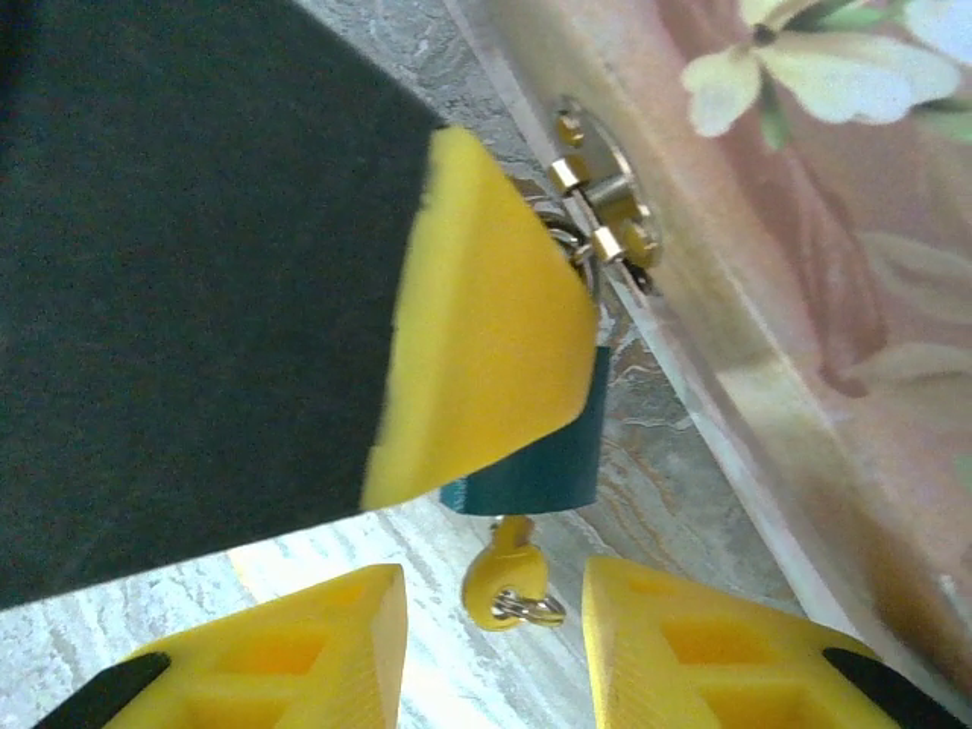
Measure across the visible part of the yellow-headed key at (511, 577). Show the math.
True span: about 1.7 cm
Edges: (462, 595), (548, 565)
Span in the image = sqrt((548 - 462)^2 + (595 - 565)^2) = 91 px
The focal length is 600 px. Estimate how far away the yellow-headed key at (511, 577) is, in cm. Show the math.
Distance from the camera = focal length * true span / span in the image = 600 * 1.7 / 91 = 11.2 cm
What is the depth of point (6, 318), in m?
0.040
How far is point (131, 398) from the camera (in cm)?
4.3
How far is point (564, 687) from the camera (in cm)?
13.3
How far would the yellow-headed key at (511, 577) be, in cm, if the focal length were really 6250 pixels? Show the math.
Distance from the camera = focal length * true span / span in the image = 6250 * 1.7 / 91 = 116.8 cm
